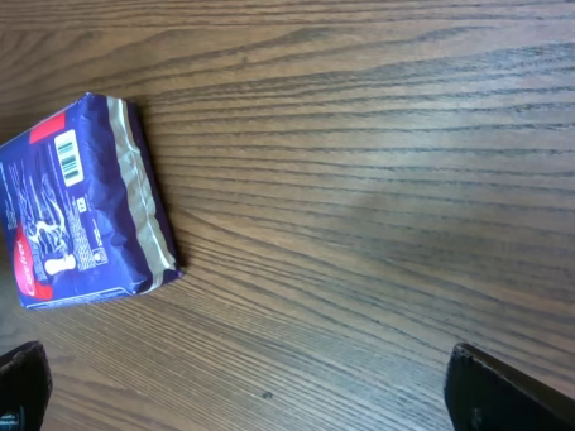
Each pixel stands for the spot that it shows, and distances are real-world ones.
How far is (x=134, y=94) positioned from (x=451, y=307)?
247 millimetres

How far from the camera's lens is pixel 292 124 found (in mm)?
241

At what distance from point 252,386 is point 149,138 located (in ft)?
0.615

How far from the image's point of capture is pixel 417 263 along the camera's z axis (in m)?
0.224

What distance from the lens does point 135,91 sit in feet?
0.940

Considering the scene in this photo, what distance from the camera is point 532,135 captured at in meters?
0.196

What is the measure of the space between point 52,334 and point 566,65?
423mm

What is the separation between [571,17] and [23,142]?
31.0 centimetres

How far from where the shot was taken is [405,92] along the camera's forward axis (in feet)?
0.706

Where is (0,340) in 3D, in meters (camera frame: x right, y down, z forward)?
(-0.305, 0.133, 0.404)

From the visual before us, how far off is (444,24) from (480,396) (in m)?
0.178

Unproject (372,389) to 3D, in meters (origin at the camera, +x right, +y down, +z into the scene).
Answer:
(0.048, 0.101, 0.243)

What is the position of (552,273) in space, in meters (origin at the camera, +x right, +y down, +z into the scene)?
(0.121, 0.027, 0.200)

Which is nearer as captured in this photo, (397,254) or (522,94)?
(522,94)

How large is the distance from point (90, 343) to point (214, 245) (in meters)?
0.168

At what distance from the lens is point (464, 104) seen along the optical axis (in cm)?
20.5

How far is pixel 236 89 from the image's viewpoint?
0.831 feet

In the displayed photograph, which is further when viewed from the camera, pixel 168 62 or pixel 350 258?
pixel 168 62

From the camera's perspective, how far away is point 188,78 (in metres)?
0.267

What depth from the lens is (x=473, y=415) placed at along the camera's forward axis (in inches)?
3.49

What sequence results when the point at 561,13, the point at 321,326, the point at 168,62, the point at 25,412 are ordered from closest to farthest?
the point at 25,412 → the point at 561,13 → the point at 321,326 → the point at 168,62

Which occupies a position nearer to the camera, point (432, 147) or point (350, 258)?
point (432, 147)

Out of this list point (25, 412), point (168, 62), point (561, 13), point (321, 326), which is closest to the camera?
point (25, 412)
